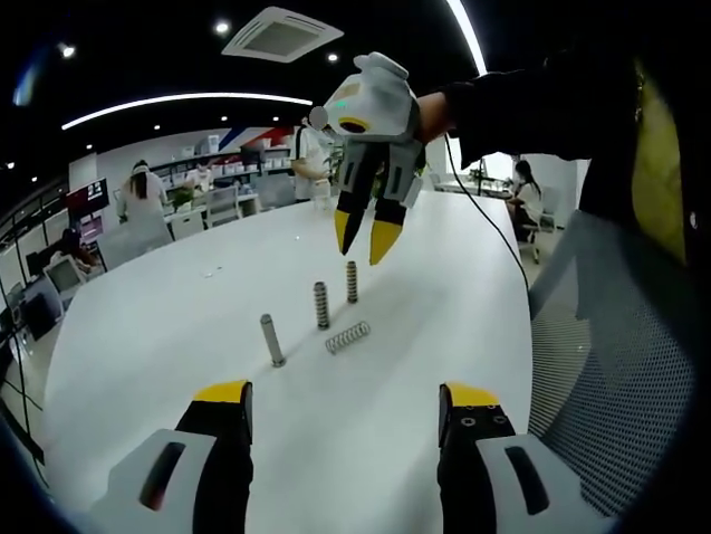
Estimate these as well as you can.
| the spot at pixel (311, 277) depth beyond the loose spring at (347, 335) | 15.5 centimeters. |
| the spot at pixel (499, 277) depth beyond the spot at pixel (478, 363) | 17.0 centimeters. |
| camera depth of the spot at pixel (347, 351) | 24.0 centimeters. |
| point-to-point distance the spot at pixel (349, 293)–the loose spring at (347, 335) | 7.9 centimeters. |
